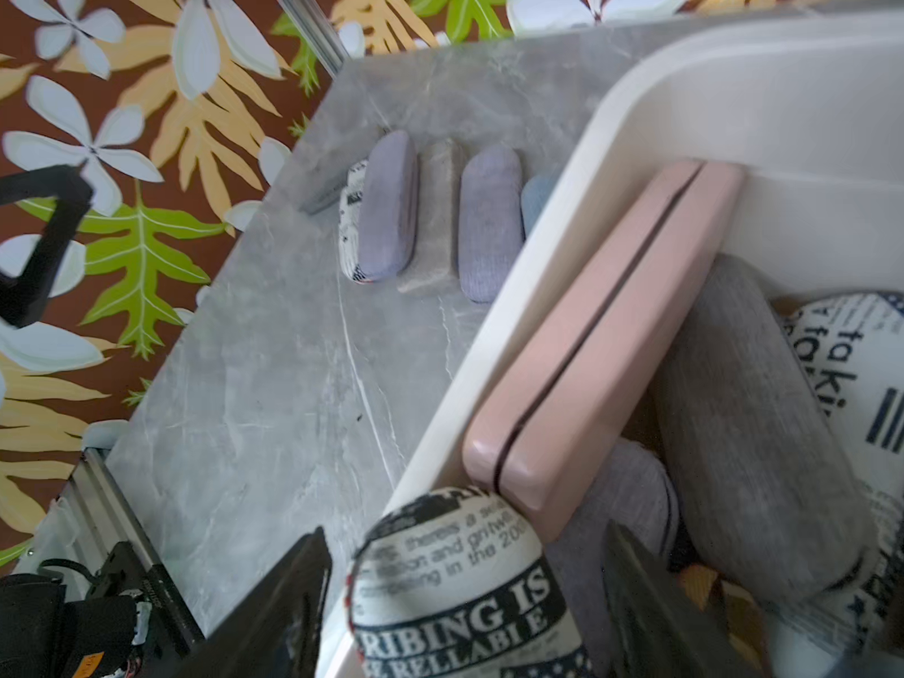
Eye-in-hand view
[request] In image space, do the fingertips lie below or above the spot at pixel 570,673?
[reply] above
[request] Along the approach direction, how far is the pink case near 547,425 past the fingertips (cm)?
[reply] 3.0 cm
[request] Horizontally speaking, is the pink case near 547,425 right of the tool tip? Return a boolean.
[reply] true
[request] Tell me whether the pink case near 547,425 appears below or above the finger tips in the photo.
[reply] above
